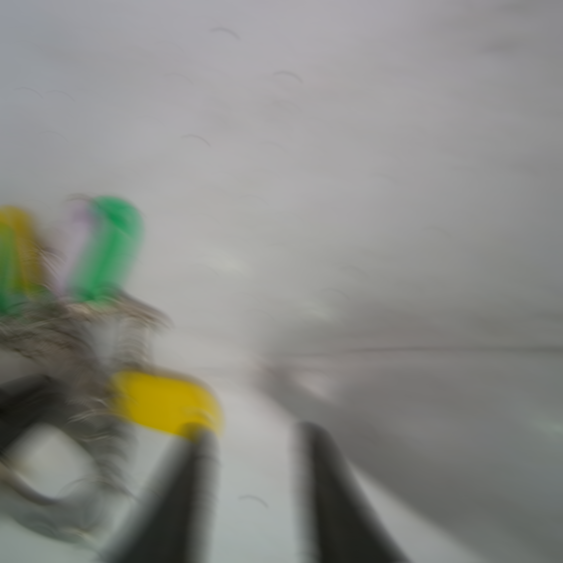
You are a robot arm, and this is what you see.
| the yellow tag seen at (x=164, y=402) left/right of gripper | left |
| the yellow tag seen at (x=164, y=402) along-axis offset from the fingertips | 3 centimetres |
